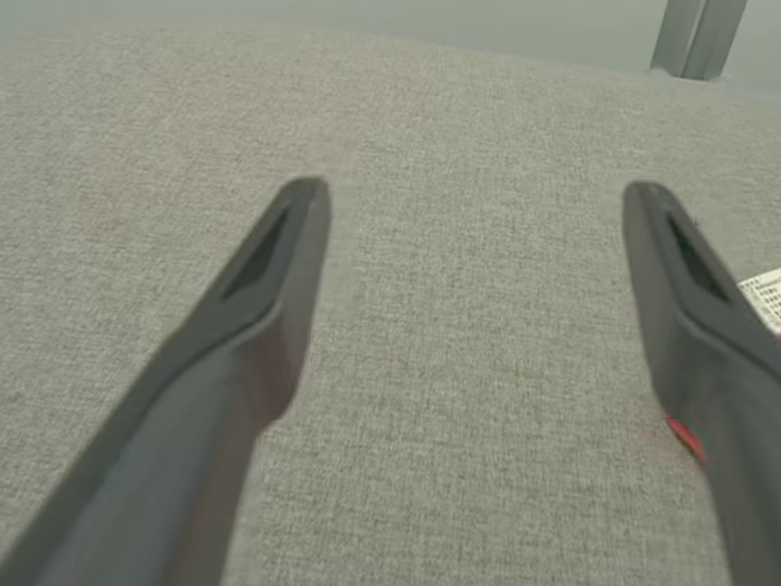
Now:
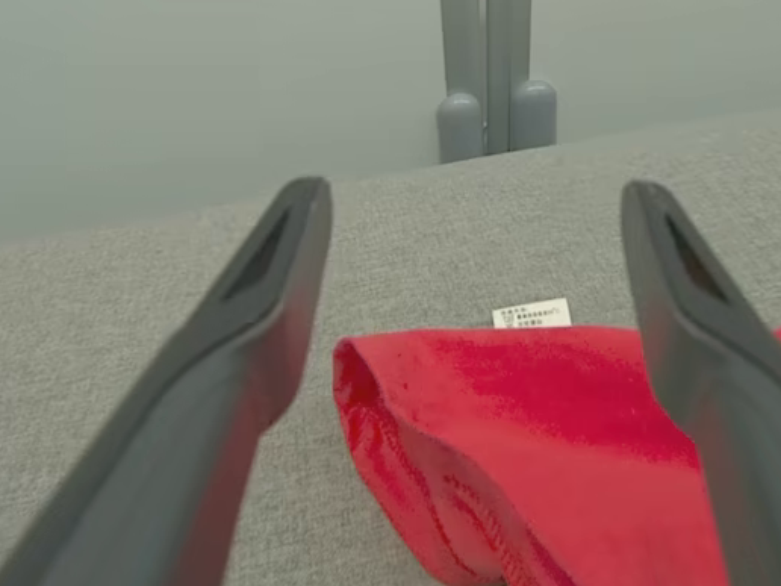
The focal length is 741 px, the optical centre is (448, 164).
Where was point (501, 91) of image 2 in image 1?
[694, 76]
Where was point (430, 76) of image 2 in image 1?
[641, 50]
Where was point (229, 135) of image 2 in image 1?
[471, 49]
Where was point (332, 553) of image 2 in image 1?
[600, 193]
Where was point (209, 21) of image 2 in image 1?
out of view
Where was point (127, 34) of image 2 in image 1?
out of view
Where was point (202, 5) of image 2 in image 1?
out of view
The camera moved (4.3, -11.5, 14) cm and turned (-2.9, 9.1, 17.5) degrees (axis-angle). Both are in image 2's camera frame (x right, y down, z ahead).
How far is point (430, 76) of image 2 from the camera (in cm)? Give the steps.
Same point in image 1: (641, 50)
Lens distortion: small
Corrected for the turn = (641, 50) rotated by (2.9, -9.1, -17.5) degrees = (475, -20)
Parallax in y = -20 - 76 = -96 px
Pixels from centre = -20 - 164 = -184 px
Depth = (focal length * move down - pixels from centre * move ahead) / parallax = (741 * (-11.5) - (-184) * 14) / (-96) = (-8521.5 - (-2576)) / (-96) = -5945.5 / (-96) = 61.9 cm
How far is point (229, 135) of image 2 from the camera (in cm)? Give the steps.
Same point in image 1: (471, 49)
Lens distortion: small
Corrected for the turn = (471, 49) rotated by (2.9, -9.1, -17.5) degrees = (312, 26)
Parallax in y = 26 - 135 = -109 px
Pixels from centre = 26 - 164 = -138 px
Depth = (focal length * move down - pixels from centre * move ahead) / parallax = (741 * (-11.5) - (-138) * 14) / (-109) = (-8521.5 - (-1932)) / (-109) = -6589.5 / (-109) = 60.5 cm
